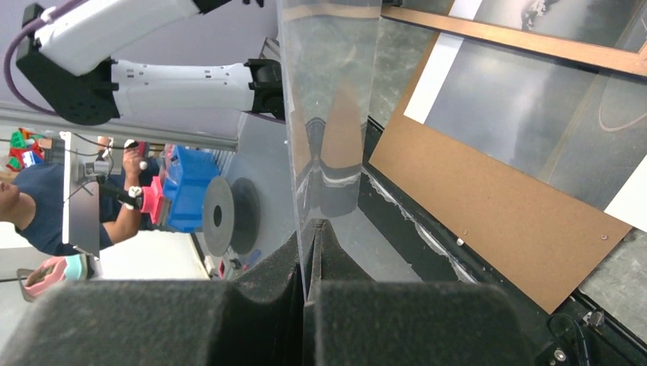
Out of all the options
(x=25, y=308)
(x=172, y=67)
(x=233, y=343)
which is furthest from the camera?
(x=25, y=308)

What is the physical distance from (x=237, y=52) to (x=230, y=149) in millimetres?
260

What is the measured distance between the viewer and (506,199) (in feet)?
1.194

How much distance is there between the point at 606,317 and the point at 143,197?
1.531 metres

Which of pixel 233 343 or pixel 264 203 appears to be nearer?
pixel 233 343

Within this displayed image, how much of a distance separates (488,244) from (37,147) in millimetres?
4450

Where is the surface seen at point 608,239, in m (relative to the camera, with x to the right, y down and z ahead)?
(0.250, 0.052, 0.293)

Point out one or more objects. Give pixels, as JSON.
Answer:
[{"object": "clear sheet", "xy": [328, 114]}]

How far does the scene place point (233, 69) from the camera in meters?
0.525

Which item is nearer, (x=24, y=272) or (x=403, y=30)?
(x=403, y=30)

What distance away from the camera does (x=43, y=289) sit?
8.173 feet

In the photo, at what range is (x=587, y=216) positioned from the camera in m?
0.307

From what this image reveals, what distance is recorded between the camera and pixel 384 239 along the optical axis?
49.5cm

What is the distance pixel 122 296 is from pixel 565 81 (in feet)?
1.335

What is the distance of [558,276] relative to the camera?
1.048 feet

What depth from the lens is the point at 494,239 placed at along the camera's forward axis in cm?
37.0

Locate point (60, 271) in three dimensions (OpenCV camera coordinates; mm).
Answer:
(-2163, 721, 2632)

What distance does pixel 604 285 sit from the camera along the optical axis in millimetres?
299
